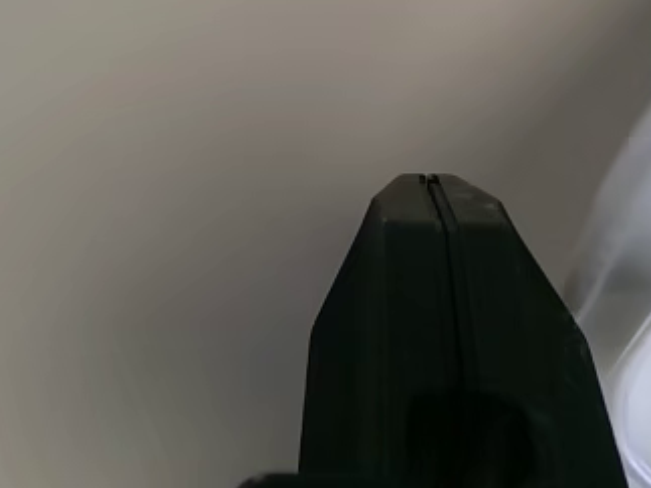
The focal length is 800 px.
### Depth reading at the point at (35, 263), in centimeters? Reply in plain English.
Close to 16.7 centimetres.

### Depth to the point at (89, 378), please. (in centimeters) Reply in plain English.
Estimated at 16.1 centimetres.

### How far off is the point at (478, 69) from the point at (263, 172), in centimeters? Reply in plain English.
roughly 5.2 centimetres

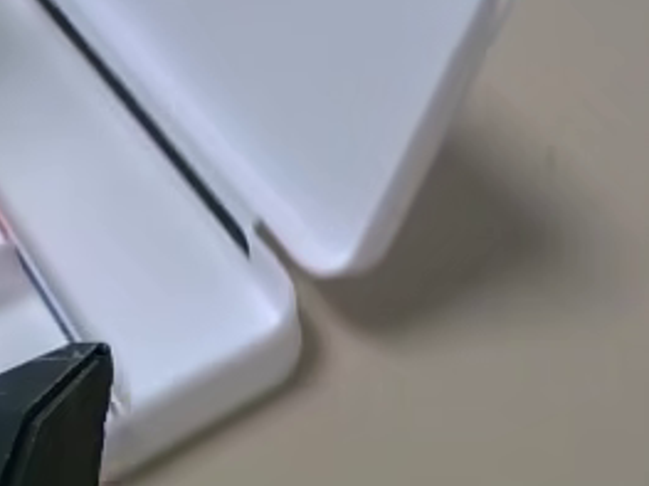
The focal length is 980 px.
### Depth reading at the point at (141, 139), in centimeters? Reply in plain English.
Close to 27.2 centimetres.

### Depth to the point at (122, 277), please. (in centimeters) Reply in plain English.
Estimated at 24.0 centimetres.

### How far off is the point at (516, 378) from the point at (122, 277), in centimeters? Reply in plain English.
roughly 9.8 centimetres

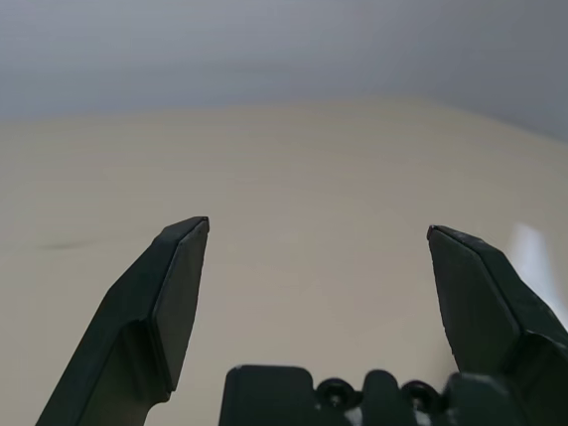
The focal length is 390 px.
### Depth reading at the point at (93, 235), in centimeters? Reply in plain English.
Close to 45.6 centimetres.

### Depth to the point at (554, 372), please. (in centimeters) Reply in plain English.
Estimated at 7.0 centimetres.

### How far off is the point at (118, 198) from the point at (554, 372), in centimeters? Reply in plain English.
roughly 55.4 centimetres

